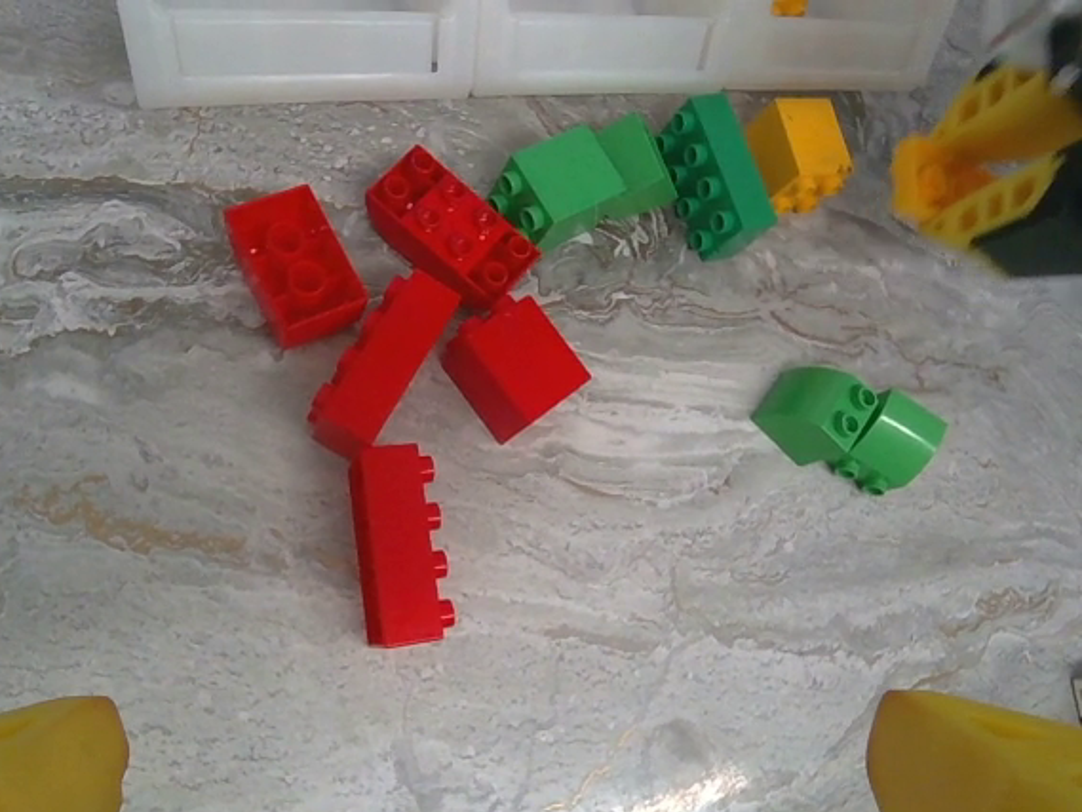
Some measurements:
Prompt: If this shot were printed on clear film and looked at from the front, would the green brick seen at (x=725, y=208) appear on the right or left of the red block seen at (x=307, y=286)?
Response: Right.

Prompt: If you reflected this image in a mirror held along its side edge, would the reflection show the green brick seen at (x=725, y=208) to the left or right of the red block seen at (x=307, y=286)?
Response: Left.

